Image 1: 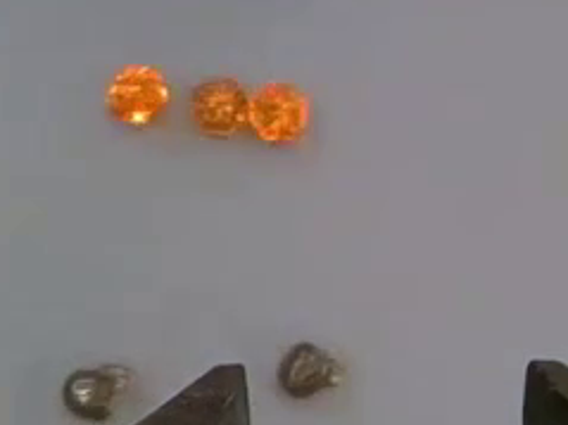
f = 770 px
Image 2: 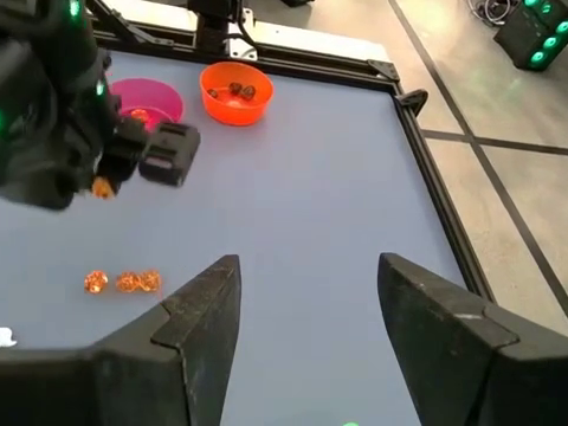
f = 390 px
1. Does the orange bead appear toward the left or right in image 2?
Left.
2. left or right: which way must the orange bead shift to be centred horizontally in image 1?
Right.
